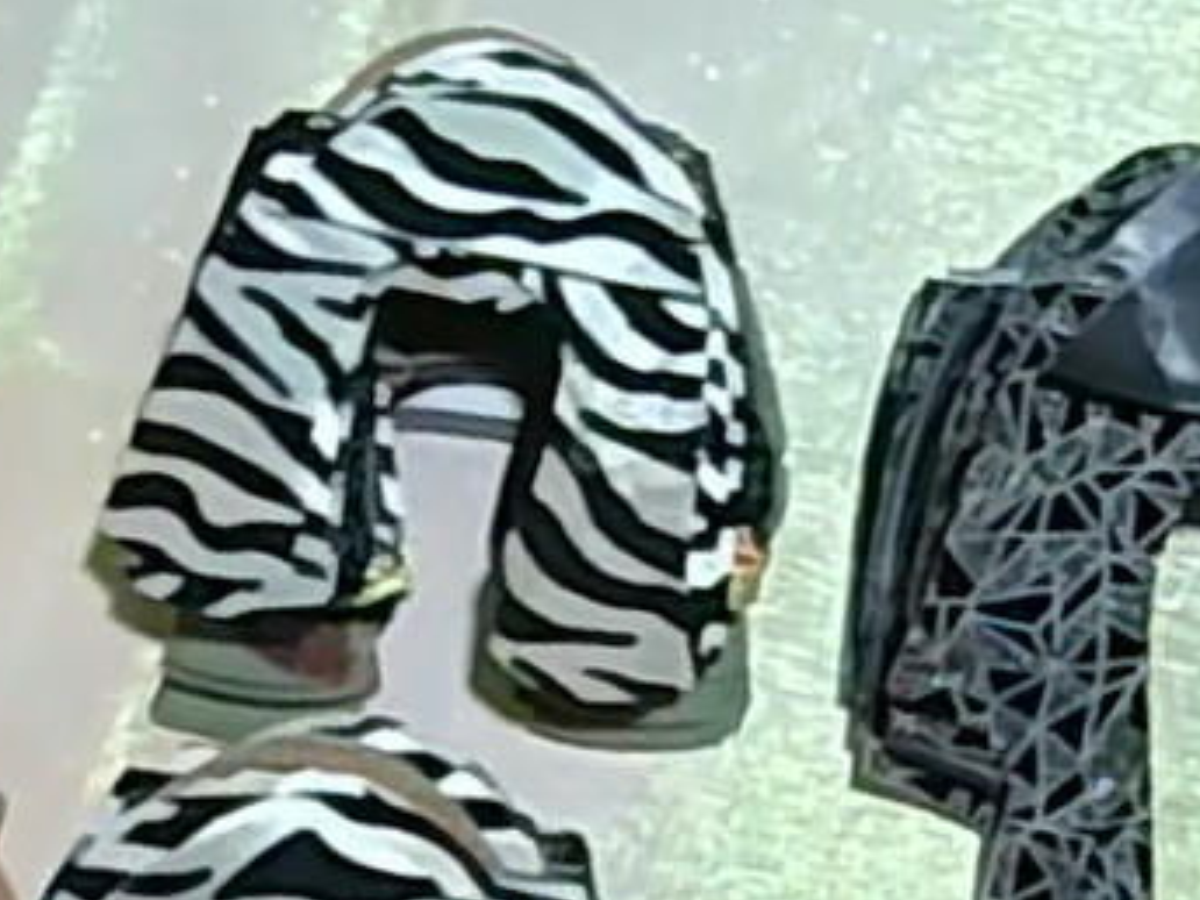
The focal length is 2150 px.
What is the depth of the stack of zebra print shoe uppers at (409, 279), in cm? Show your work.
Edge pixels: (514, 31), (514, 714)
Actual size ≈ 18.7 cm
Apparent size = 714 - 31 = 683 px
Distance = focal length * actual size / apparent size = 2150 * 18.7 / 683 = 58.9 cm
